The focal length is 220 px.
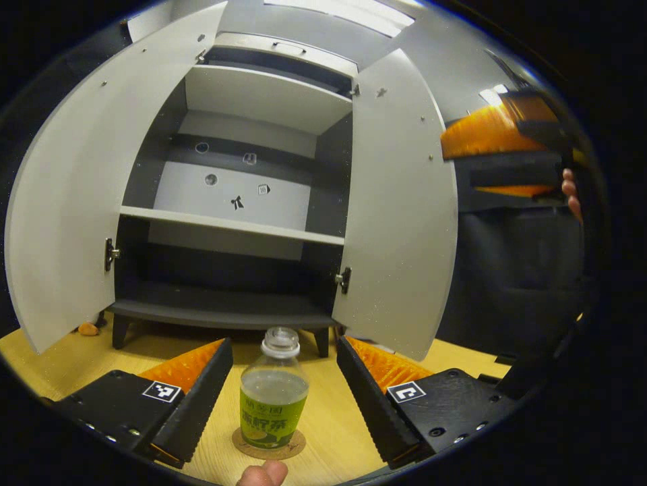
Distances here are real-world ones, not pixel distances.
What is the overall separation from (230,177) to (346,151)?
0.340 meters

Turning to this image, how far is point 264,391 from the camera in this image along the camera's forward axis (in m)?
0.130

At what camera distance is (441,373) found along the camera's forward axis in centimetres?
7.6

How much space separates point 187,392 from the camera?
6.1 centimetres

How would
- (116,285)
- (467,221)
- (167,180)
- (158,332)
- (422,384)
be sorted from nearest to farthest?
(422,384)
(116,285)
(158,332)
(167,180)
(467,221)

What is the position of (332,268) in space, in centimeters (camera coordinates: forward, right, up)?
(49.2, 2.1, -6.6)

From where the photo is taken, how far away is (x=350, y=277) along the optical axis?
42.7 centimetres

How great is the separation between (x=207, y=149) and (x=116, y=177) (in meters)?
0.396

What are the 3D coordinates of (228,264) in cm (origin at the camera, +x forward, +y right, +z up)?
(57.2, -26.5, -7.0)

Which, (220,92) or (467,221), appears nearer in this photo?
(220,92)

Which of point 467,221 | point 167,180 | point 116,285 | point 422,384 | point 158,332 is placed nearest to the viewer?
point 422,384

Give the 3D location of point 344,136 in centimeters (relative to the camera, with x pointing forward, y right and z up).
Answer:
(53.1, 6.8, 32.7)

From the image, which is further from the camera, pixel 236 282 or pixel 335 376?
pixel 236 282

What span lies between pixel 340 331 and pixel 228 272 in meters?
0.368

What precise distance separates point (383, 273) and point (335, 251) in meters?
0.157

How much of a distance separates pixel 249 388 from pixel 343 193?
1.549ft

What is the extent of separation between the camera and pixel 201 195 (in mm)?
540

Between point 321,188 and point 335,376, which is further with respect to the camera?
point 321,188

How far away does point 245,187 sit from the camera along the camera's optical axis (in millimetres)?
600

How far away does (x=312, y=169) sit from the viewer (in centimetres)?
69.7

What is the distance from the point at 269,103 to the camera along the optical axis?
1.644 ft

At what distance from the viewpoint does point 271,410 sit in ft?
0.420

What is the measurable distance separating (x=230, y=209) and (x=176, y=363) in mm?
571
